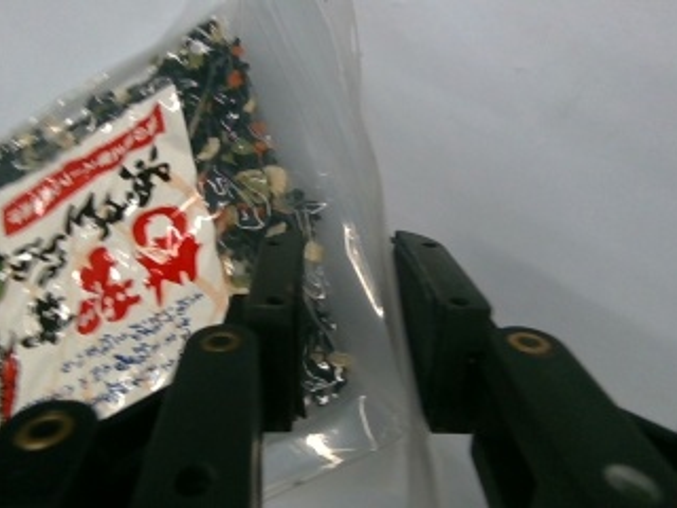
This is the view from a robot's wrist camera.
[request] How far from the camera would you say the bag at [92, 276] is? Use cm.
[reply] 14.3 centimeters, roughly.
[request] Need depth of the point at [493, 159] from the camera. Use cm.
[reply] Close to 14.1 centimeters.
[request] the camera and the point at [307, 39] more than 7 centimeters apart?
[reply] yes
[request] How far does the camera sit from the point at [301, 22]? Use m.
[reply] Around 0.174 meters.
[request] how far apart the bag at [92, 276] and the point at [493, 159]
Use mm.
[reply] approx 131 millimeters
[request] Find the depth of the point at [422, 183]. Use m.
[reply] Around 0.145 meters.
